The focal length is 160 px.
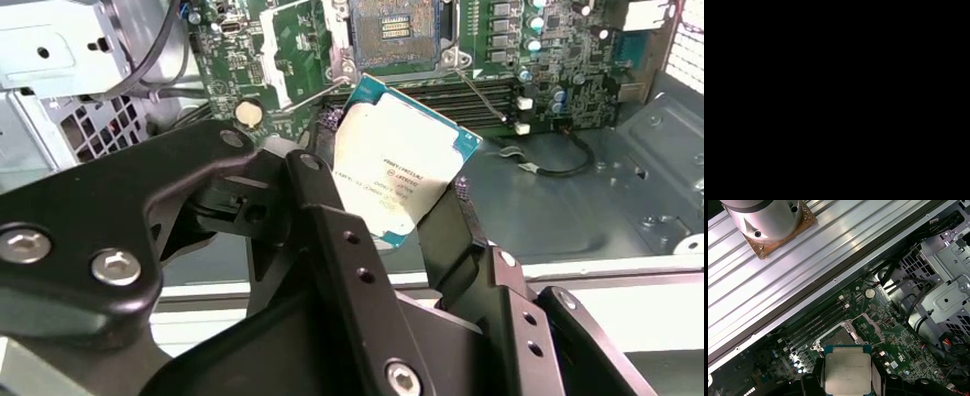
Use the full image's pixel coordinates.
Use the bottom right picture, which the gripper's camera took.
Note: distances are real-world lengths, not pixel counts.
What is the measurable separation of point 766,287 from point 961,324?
0.398m

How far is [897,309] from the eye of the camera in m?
0.332

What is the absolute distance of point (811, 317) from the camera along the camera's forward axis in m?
0.334

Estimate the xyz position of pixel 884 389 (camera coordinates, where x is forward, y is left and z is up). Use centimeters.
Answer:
(9.7, -2.8, -5.4)

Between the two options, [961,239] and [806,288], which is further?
[961,239]

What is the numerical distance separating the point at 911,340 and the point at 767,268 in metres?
0.349

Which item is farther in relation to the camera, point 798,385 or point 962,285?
point 962,285

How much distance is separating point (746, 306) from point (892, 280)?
33.0 centimetres

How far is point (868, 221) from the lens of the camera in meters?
0.372

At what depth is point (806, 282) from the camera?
360 mm

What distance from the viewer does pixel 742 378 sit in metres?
0.251

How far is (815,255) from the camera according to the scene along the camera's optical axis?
0.368m

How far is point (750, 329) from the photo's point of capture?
0.603 ft

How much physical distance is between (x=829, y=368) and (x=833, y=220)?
0.338 meters

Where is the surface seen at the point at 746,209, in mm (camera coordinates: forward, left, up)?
(266, 154, 151)

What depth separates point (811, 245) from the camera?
370 millimetres

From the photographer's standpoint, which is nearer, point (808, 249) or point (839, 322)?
point (839, 322)
